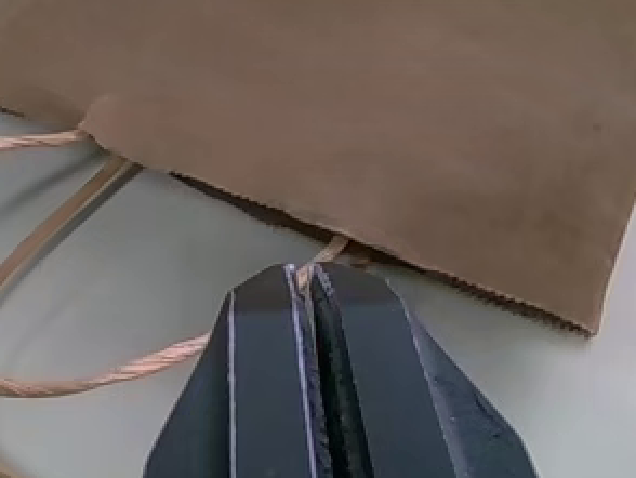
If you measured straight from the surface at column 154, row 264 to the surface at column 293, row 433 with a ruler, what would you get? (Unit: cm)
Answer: 14.8 cm.
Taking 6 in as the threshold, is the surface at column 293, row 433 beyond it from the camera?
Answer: No.
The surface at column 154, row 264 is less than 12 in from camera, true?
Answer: Yes.
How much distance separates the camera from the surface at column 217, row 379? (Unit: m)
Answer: 0.074 m.
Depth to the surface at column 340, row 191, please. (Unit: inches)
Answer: 8.1 in.
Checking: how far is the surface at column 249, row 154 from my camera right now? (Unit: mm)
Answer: 209 mm.
